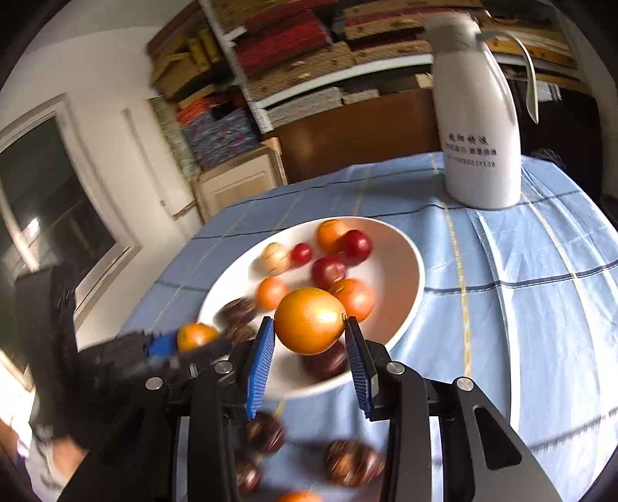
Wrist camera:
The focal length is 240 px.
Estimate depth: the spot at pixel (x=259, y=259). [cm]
34.8 centimeters
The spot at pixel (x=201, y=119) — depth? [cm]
120.7 centimeters
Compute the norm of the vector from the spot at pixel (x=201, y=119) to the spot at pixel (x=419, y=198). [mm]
1465 millimeters
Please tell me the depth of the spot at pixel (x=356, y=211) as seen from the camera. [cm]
40.5 centimeters
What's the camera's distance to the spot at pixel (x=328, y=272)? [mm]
242 millimeters
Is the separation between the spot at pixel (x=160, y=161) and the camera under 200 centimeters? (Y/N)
Y
